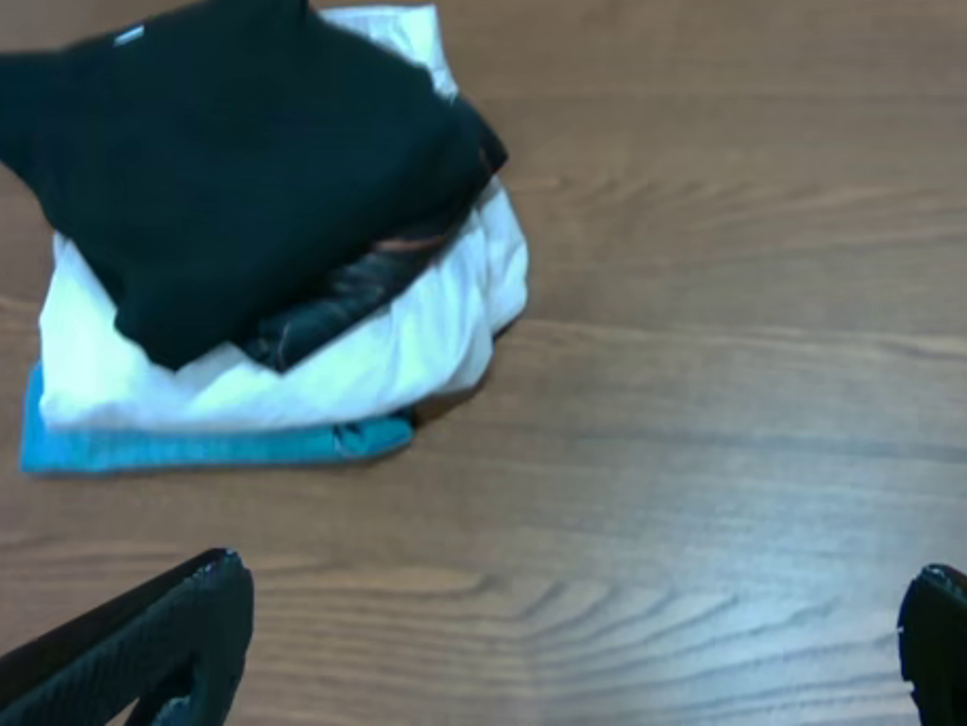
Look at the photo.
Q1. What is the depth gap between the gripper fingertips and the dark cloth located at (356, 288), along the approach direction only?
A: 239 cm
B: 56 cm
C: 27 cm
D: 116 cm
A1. C

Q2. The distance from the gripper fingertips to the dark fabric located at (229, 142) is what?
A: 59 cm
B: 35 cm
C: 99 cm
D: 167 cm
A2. B

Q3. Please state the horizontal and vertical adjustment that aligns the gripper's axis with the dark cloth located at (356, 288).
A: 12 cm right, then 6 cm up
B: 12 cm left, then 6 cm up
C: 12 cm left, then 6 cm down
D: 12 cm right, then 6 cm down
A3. C

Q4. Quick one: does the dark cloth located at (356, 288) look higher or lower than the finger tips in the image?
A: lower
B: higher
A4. B

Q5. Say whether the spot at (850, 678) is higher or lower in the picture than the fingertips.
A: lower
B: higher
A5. A

